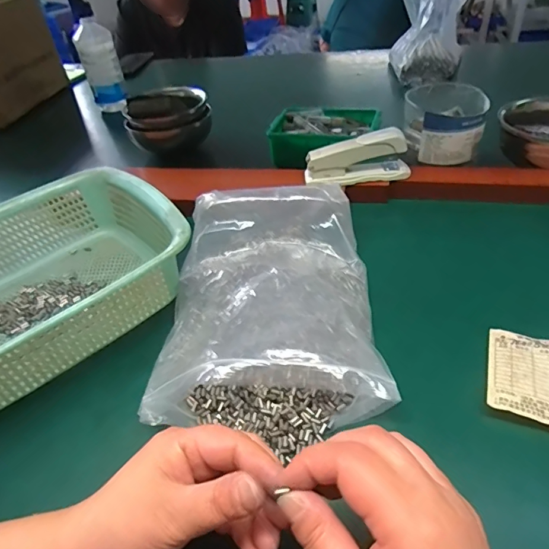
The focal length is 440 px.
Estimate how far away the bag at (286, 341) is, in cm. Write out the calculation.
Opposite edges: (284, 186), (284, 465)
Real span: about 24.5 cm
Apparent span = 465 - 186 = 279 px
Distance from the camera = focal length * real span / apparent span = 440 * 24.5 / 279 = 38.6 cm
